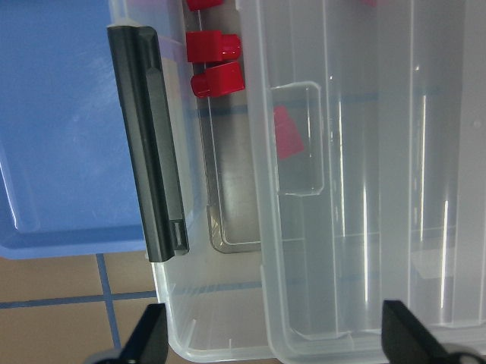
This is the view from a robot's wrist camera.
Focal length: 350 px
In the direction the gripper is pointing, how far off is the lid @ <372, 210>? Give it in centimeters.
=> 30.2 cm
Which direction, left or right, aligns the end effector with the lid @ <372, 210>?
=> Right
How much further along its pointing direction must the tool tip go to reach the level of the red block @ <222, 80>? Give it in centimeters.
=> 24.0 cm
